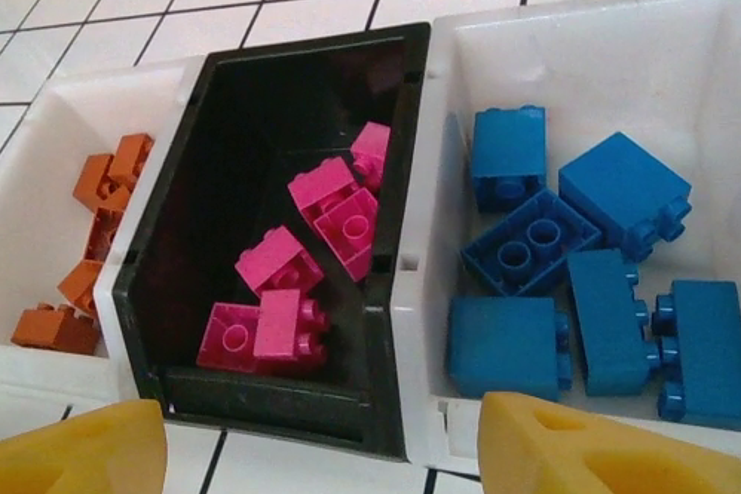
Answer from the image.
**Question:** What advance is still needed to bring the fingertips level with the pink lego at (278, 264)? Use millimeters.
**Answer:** 171

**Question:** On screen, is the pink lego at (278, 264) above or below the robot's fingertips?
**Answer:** Above

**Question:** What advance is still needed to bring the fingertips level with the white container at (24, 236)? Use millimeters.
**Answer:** 232

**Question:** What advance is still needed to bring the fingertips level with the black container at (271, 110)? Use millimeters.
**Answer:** 244

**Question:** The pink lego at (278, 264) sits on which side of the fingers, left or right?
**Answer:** left

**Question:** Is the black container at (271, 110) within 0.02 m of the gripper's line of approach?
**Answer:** No

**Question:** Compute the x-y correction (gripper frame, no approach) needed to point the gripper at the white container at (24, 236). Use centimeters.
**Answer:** left 16.8; down 9.3

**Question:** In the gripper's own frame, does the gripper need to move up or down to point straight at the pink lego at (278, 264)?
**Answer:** down

